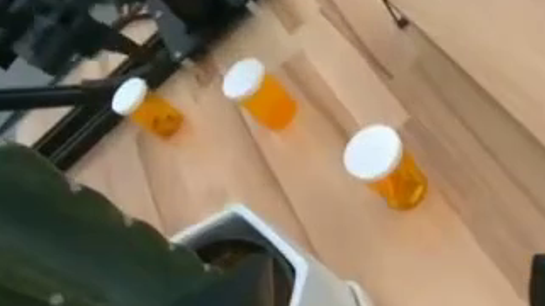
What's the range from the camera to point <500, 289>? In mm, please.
roughly 360 mm

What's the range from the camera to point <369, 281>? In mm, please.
roughly 425 mm

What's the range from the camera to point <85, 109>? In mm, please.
roughly 771 mm

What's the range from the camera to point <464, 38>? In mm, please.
roughly 426 mm

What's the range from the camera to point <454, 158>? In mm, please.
roughly 431 mm

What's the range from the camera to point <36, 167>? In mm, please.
roughly 203 mm

